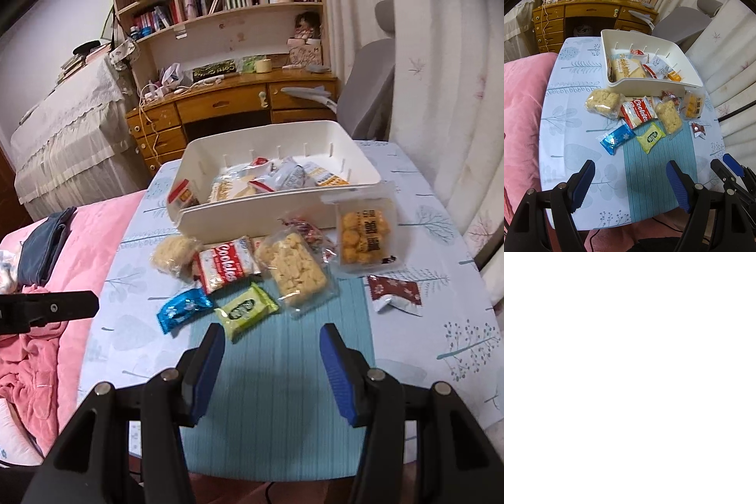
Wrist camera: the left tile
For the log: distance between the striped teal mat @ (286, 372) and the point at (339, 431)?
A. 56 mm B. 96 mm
B
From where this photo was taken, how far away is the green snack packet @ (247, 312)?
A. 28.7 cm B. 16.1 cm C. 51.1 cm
A
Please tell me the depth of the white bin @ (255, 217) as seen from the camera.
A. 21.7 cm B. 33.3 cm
B
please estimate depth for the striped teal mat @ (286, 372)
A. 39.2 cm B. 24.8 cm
B
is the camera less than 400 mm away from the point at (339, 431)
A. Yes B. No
A
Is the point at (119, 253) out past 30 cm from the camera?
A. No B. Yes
B
